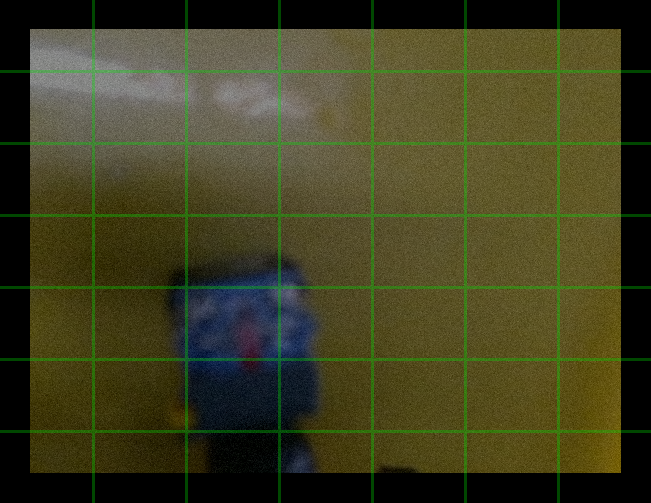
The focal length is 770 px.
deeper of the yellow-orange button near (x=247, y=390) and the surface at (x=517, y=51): the surface at (x=517, y=51)
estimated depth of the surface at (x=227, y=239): 22 cm
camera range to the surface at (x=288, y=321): 20 cm
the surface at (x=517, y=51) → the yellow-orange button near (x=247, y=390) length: 12 cm
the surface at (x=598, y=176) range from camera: 24 cm
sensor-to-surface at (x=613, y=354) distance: 25 cm
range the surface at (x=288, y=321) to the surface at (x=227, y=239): 3 cm
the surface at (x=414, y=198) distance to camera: 23 cm
